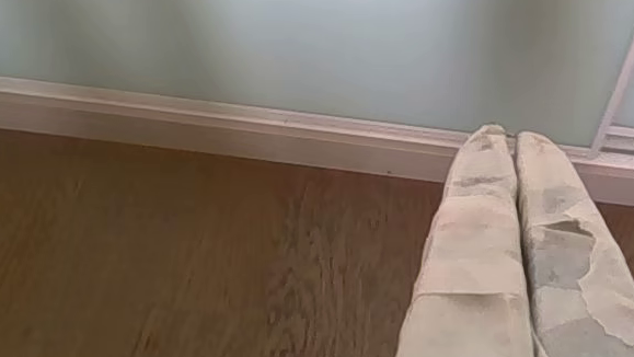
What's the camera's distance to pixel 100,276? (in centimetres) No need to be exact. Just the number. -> 85
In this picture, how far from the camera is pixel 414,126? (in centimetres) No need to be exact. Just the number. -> 83
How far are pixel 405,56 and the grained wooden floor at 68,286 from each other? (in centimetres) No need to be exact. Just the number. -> 46
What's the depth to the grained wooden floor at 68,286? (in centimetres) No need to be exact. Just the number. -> 85
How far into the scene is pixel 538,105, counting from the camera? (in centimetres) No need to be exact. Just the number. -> 76
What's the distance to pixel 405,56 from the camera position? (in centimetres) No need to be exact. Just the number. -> 75
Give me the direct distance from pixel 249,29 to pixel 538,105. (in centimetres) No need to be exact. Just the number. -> 32
